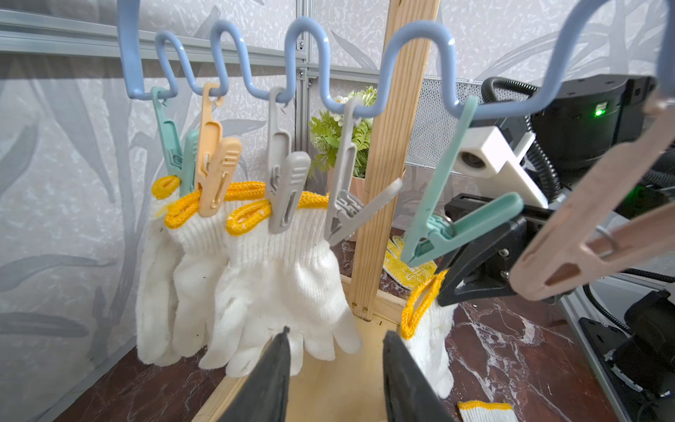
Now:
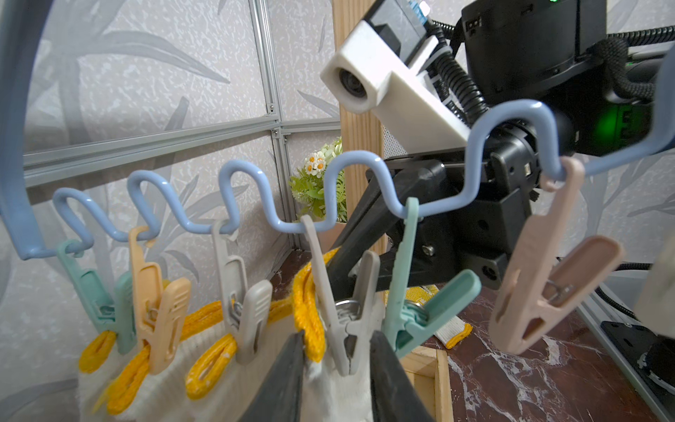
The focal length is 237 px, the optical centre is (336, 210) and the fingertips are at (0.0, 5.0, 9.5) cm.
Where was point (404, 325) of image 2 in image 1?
[428, 233]
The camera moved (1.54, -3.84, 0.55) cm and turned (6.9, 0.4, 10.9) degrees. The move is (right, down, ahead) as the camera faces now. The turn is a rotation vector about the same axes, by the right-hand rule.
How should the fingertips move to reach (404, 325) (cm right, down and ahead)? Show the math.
Match in image 1: (428, 233)
Lens distortion: small
Without the rotation = (428, 233) rotated by (-6.9, -0.4, -10.9) degrees = (433, 244)
Parallax in y = 244 − 325 = -81 px
Pixels from centre = 244 − 210 = 34 px
Depth = (focal length × move down − pixels from centre × move ahead) ÷ parallax = (237 × (-3.84) − 34 × 0.55) ÷ (-81) = (-910.08 − 18.7) ÷ (-81) = -928.78 ÷ (-81) = 11.5 cm
Right of the camera ≈ 3.3 cm
Down from the camera ≈ 5.3 cm
Offset = (right, down, depth) − fingertips = (3.3, 5.3, 11.5) − (0.0, 5.0, 9.5) = (3.3, 0.3, 2.0) cm
Would closing now pinch that exact spot? no
